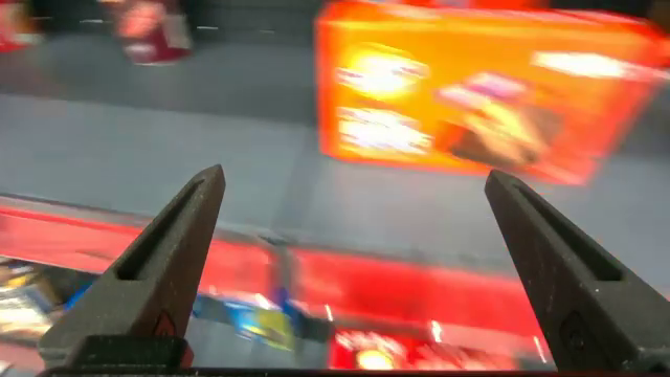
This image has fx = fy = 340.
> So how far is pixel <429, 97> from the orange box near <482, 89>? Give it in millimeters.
~28 mm
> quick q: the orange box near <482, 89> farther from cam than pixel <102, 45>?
no
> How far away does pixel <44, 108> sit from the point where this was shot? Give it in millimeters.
~292 mm
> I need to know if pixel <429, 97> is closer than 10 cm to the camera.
no
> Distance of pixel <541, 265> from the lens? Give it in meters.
~0.091 m
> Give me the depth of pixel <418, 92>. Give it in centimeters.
~19.2 cm
